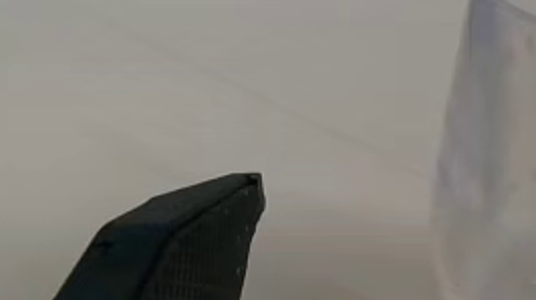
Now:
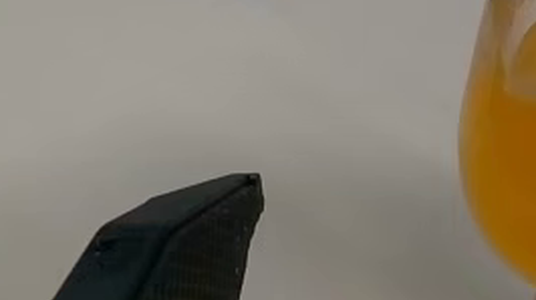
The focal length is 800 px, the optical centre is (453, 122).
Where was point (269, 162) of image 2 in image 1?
hidden
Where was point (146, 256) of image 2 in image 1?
on the gripper
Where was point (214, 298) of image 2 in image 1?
on the gripper
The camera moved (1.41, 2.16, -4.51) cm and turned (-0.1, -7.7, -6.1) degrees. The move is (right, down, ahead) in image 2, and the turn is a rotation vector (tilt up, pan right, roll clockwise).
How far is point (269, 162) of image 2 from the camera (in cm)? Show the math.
Same point in image 1: hidden, so can't triangulate
Depth by eye ~ 42.3 cm
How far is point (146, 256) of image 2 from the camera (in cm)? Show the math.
Same point in image 1: it moves with the camera, so can't triangulate
Depth by eye ~ 7.3 cm
